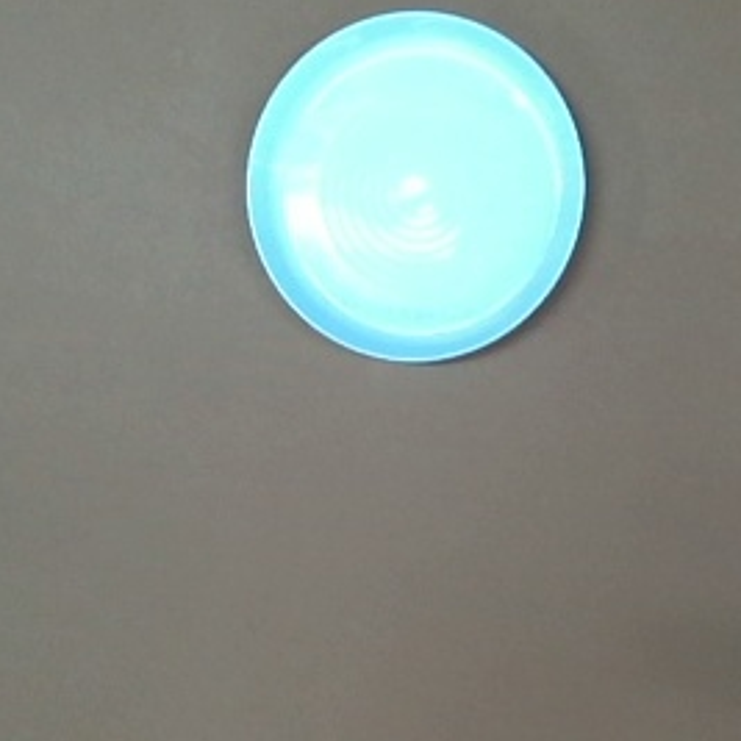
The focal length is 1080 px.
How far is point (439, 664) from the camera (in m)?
0.634
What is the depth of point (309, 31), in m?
0.594
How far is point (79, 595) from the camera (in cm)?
65.0
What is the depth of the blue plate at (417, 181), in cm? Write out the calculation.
Physical size ≈ 18.6 cm
Opposite edges: (294, 308), (537, 64)
Apparent size = sqrt((537 - 294)^2 + (308 - 64)^2) = 344 px
Distance = focal length * physical size / apparent size = 1080 * 18.6 / 344 = 58.4 cm
